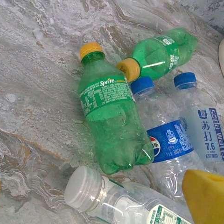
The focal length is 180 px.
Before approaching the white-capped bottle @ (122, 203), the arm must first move 3 cm right and 8 cm down.
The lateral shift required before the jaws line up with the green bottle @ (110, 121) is 2 cm right.
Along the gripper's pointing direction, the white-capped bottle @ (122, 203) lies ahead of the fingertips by 5 cm.
